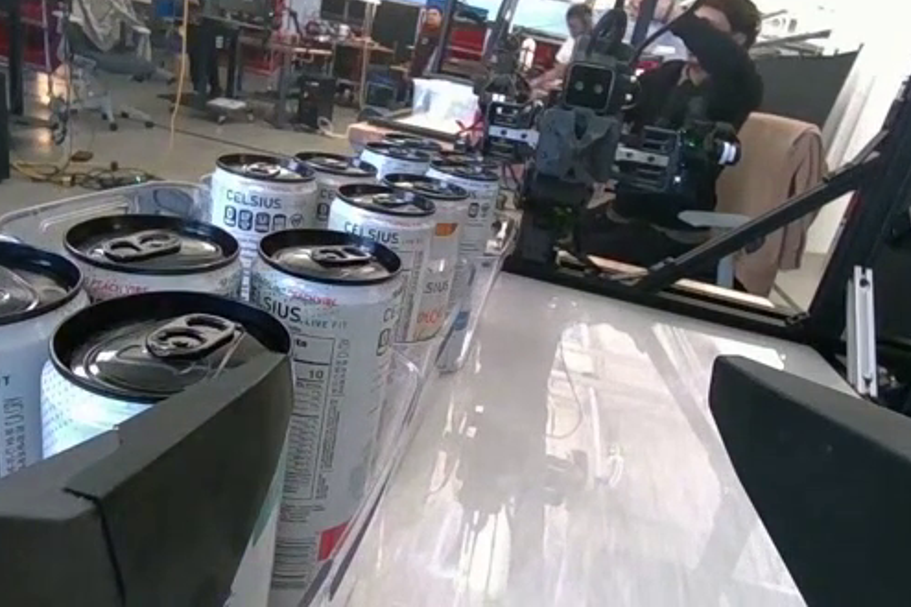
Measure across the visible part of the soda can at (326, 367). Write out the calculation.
Actual size ≈ 14.0 cm
Edge pixels: (326, 231), (326, 559)
Size in the image = 559 − 231 = 328 px
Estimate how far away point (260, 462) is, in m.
0.093
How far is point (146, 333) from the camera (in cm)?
16.0
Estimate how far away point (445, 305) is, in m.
0.391
